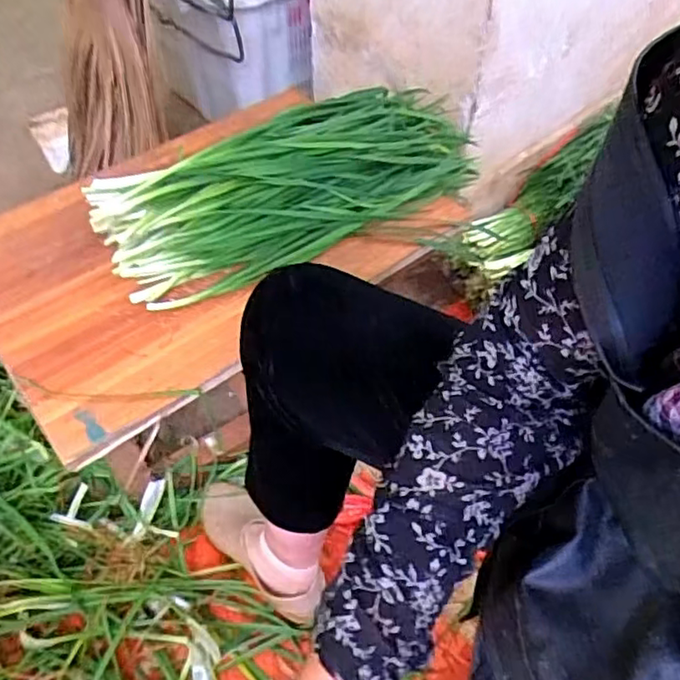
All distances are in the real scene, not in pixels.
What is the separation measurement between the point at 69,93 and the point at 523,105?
0.77 meters

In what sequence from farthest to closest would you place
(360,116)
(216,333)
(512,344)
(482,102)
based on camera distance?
(482,102) > (360,116) > (216,333) > (512,344)

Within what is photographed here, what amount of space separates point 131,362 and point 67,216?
0.752 ft

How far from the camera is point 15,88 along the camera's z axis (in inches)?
52.52

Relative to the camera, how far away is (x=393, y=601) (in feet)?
1.01

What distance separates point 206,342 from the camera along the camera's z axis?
2.123 feet

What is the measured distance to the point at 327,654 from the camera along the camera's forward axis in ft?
0.99

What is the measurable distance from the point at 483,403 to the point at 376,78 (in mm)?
822

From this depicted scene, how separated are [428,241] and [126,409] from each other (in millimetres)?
387

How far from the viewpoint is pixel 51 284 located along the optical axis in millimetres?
689

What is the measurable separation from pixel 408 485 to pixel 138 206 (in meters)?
0.46

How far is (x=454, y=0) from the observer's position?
76.0 centimetres

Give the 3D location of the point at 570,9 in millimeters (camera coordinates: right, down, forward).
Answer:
(323, -462, 866)

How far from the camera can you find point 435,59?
853 millimetres

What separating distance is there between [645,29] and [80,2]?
0.93 meters

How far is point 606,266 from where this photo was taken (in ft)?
0.83

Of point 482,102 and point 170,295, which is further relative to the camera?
point 482,102

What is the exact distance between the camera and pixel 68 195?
0.75 m

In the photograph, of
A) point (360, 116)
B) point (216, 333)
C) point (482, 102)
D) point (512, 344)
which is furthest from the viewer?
point (482, 102)

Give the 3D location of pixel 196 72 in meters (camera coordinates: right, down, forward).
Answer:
(-0.267, -0.500, 1.156)

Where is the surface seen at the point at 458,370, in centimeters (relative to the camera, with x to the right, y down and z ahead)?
(6.5, 1.7, 34.1)

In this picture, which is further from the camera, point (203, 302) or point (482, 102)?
point (482, 102)

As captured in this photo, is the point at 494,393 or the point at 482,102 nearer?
the point at 494,393
